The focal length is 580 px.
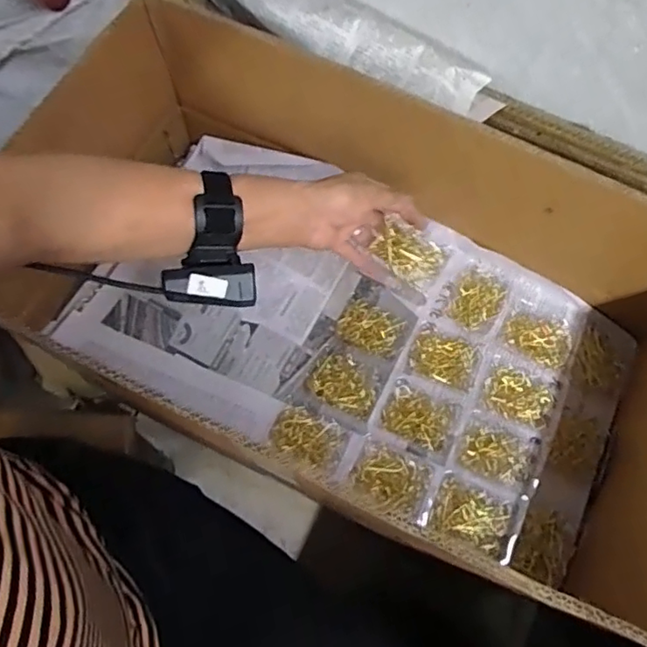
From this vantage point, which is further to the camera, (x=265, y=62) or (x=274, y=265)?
(x=274, y=265)

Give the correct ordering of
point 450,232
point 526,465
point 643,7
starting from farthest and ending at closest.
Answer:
point 450,232 → point 526,465 → point 643,7

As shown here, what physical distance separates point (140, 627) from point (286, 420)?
0.209 m

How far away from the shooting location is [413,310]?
643 millimetres

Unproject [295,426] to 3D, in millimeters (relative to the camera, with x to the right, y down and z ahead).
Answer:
(-27, 101, 582)

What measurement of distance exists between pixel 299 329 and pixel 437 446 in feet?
0.619

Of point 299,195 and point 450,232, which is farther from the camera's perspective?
point 450,232

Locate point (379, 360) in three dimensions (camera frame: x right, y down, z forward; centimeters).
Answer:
(6.0, 3.9, 61.7)

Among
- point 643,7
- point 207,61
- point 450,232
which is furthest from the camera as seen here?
point 450,232

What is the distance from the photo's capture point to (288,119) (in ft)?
1.869

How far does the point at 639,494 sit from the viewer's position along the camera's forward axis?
1.796 ft

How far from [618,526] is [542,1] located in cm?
48.9

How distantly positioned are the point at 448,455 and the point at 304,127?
0.359 meters

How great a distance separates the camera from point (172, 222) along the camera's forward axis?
0.419 m

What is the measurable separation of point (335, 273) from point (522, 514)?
312 mm

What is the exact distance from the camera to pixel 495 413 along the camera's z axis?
60.4 cm

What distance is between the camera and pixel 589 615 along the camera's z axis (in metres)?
0.369

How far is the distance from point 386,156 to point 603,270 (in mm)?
251

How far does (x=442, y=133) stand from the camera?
19.89 inches

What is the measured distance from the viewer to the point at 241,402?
1.957 feet

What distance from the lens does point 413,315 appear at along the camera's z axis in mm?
639

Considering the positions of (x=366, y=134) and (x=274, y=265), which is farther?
(x=274, y=265)

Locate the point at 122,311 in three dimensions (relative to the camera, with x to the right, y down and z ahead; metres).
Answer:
(-0.209, -0.013, 0.622)
